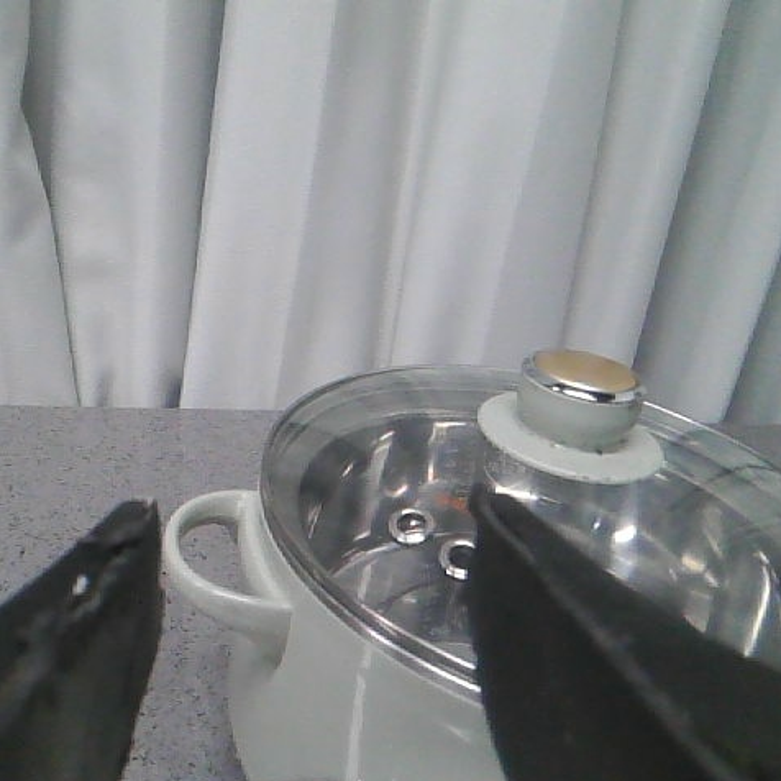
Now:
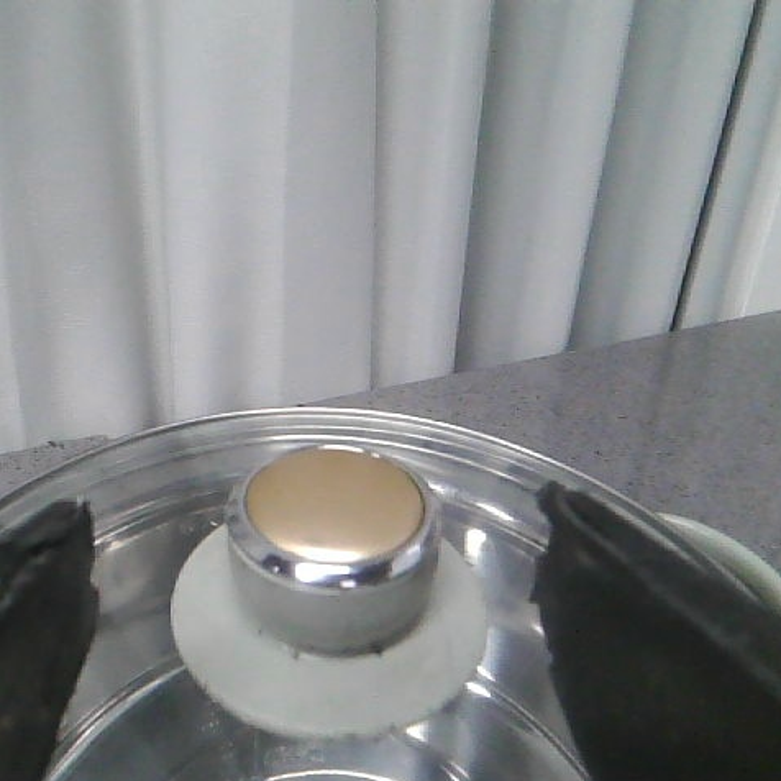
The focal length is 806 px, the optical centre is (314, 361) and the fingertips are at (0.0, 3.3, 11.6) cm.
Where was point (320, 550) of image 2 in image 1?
[579, 384]
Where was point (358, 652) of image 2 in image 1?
[588, 450]
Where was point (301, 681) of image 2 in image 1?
[557, 453]
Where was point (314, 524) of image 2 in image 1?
[576, 374]
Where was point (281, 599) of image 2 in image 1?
[555, 406]
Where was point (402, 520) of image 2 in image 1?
[623, 381]
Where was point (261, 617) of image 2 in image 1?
[533, 427]
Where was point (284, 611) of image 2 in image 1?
[554, 414]
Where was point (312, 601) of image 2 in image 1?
[573, 405]
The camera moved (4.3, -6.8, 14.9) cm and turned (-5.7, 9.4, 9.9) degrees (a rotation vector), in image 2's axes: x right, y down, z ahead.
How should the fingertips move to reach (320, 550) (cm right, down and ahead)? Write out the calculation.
Match in image 1: (579, 384)
Lens distortion: small
With the camera's turn undone = (579, 384) rotated by (5.7, -9.4, -9.9) degrees = (433, 271)
Shift in y = 271 - 550 = -279 px
Pixels from centre = 271 - 361 = -90 px
Depth = (focal length × move down - pixels from centre × move ahead) / shift = (806 × (-6.8) - (-90) × 14.9) / (-279) = (-5480.8 - (-1341)) / (-279) = -4139.8 / (-279) = 14.8 cm
Right of the camera = (x - centre x) × depth / focal length = (320 - 314) × 14.8 / 806 = 0.1 cm
Down from the camera = (y - centre y) × depth / focal length = (550 - 361) × 14.8 / 806 = 3.5 cm
From the fingertips = (right, down, depth) - fingertips = (0.1, 3.5, 14.8) - (0.0, 3.3, 11.6) = (0.1, 0.2, 3.2) cm
Between the fingers? no
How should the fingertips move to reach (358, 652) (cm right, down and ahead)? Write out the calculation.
Match in image 1: (588, 450)
Lens distortion: small
With the camera's turn undone = (588, 450) rotated by (5.7, -9.4, -9.9) degrees = (451, 333)
Shift in y = 333 - 652 = -319 px
Pixels from centre = 333 - 361 = -28 px
Depth = (focal length × move down - pixels from centre × move ahead) / shift = (806 × (-6.8) - (-28) × 14.9) / (-319) = (-5480.8 - (-417.2)) / (-319) = -5063.6 / (-319) = 15.9 cm
Right of the camera = (x - centre x) × depth / focal length = (358 - 314) × 15.9 / 806 = 0.9 cm
Down from the camera = (y - centre y) × depth / focal length = (652 - 361) × 15.9 / 806 = 5.7 cm
From the fingertips = (right, down, depth) - fingertips = (0.9, 5.7, 15.9) - (0.0, 3.3, 11.6) = (0.9, 2.4, 4.3) cm
Between the fingers? no
